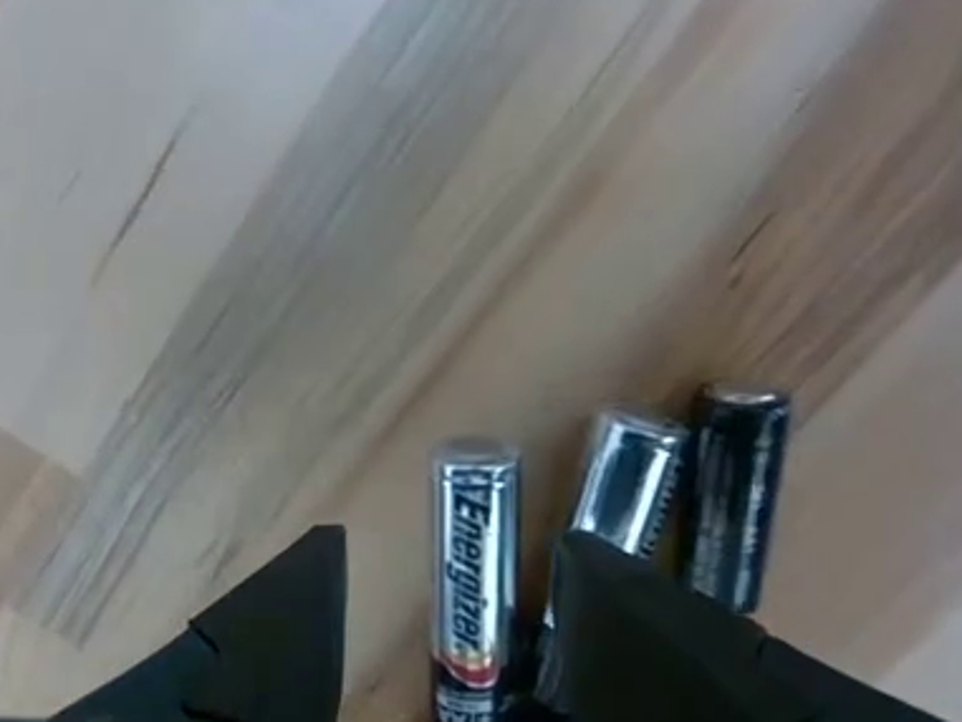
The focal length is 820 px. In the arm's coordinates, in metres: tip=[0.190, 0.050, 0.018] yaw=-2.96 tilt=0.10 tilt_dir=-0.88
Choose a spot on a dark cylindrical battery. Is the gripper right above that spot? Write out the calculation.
Dark cylindrical battery: pixel (738, 412)
Spot straight below the gripper: (448, 522)
Gap right in the picture ≈ 0.042 m
Gap up in the picture ≈ 0.019 m
Picture right, in the arm's axes = (cos(yaw), sin(yaw)) = (cos(-2.96), sin(-2.96)) = (-0.984, -0.181)
Picture up, in the arm's axes = (-sin(yaw), cos(yaw)) = (0.181, -0.984)
Move = gap right × picture right + gap up × picture up = 0.042 × (-0.984, -0.181) + 0.019 × (0.181, -0.984) = (-0.038, -0.026) m
Goal = tip + move = (0.190, 0.050) + (-0.038, -0.026) = (0.152, 0.024) m
Distance to move = √((-0.038)² + (-0.026)²) = 0.046 m
Lined up (within 0.02 m)? 0.046 ≥ 0.02, so no
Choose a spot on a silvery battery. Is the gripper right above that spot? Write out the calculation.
Silvery battery: pixel (475, 460)
Spot straight below the gripper: (448, 522)
Gap right in the picture ≈ 0.005 m
Gap up in the picture ≈ 0.010 m
Picture right, in the arm's axes = (cos(yaw), sin(yaw)) = (cos(-2.96), sin(-2.96)) = (-0.984, -0.181)
Picture up, in the arm's axes = (-sin(yaw), cos(yaw)) = (0.181, -0.984)
Move = gap right × picture right + gap up × picture up = 0.005 × (-0.984, -0.181) + 0.010 × (0.181, -0.984) = (-0.003, -0.011) m
Goal = tip + move = (0.190, 0.050) + (-0.003, -0.011) = (0.187, 0.039) m
Distance to move = √((-0.003)² + (-0.011)²) = 0.011 m
Lined up (within 0.02 m)? 0.011 < 0.02, so yes
